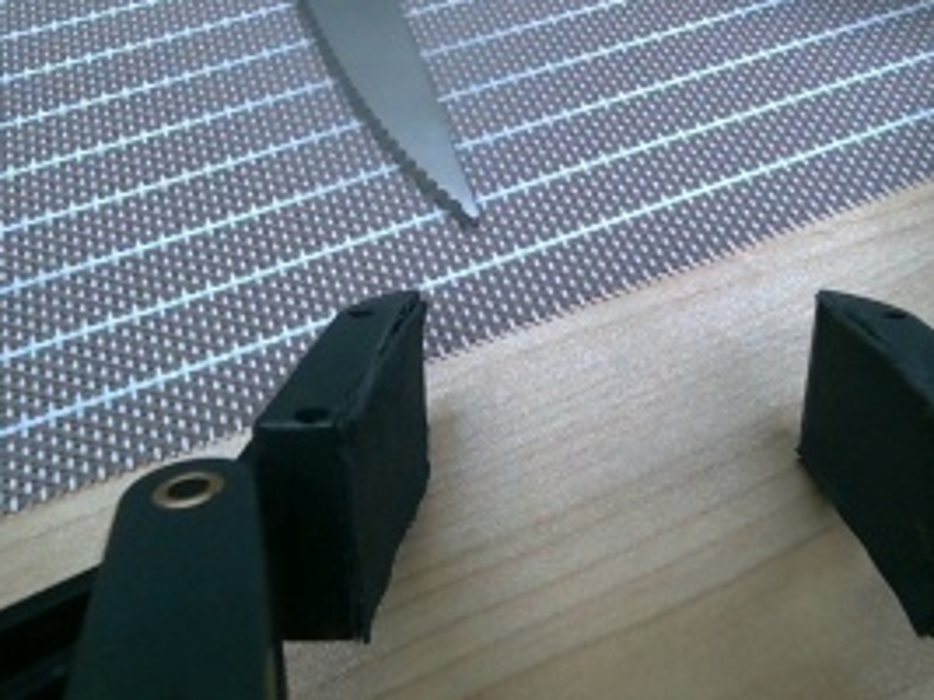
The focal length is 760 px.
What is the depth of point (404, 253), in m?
0.124
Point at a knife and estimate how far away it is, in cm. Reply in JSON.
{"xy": [372, 43], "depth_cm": 14.8}
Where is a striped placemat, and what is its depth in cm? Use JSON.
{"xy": [152, 236], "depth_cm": 12.6}
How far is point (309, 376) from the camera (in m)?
0.076
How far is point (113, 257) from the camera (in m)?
0.124
